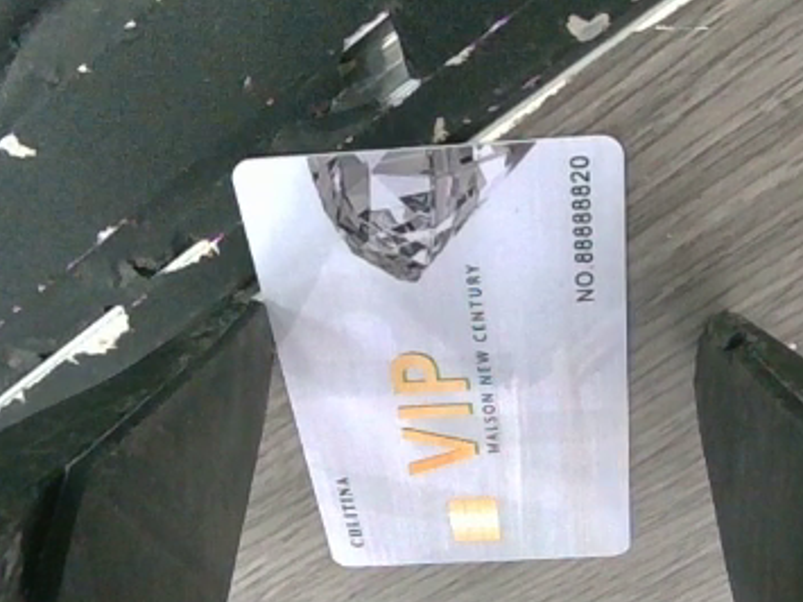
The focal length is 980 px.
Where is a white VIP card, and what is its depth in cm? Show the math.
Location: (439, 254)
Opposite edges: (280, 361), (624, 345)
Size in pixels = √((624 - 280)² + (361 - 345)²) = 344 px
Physical size ≈ 5.4 cm
Distance = focal length × physical size / size in pixels = 980 × 5.4 / 344 = 15.4 cm
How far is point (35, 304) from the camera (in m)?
0.149
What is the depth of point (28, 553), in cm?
7.5
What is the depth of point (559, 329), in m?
0.150
